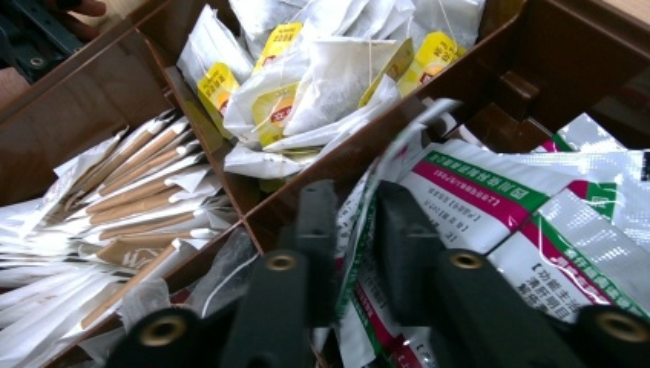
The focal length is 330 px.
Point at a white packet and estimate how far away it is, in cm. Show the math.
Location: (338, 80)
Endpoints: (294, 133), (358, 40)
Size in pixels = √((358 − 294)² + (133 − 40)²) = 113 px
Real size ≈ 4.4 cm
Depth = focal length × real size ÷ size in pixels = 330 × 4.4 ÷ 113 = 12.8 cm
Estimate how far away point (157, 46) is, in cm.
17.2
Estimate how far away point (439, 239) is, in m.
0.069
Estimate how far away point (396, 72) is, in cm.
13.3
